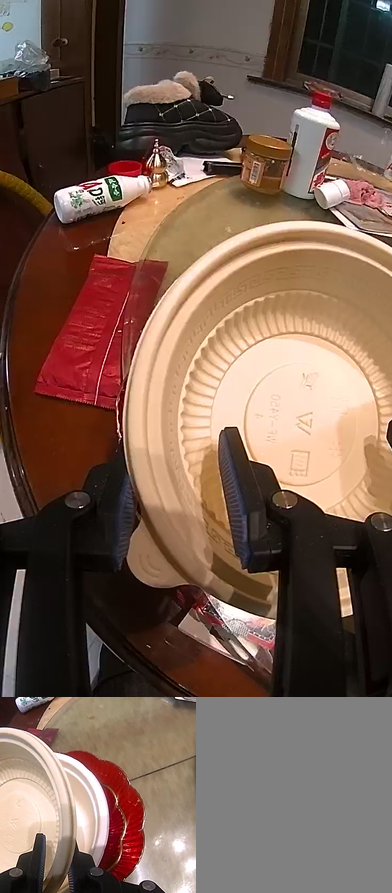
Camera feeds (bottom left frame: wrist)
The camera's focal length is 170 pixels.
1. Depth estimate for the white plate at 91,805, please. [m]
about 0.154 m
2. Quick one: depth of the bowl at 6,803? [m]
about 0.146 m
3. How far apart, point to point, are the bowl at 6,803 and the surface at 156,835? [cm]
about 20.6 cm
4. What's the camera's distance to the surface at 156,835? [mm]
about 243 mm
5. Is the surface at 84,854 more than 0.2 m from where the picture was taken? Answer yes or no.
no
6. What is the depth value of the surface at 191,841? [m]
about 0.232 m
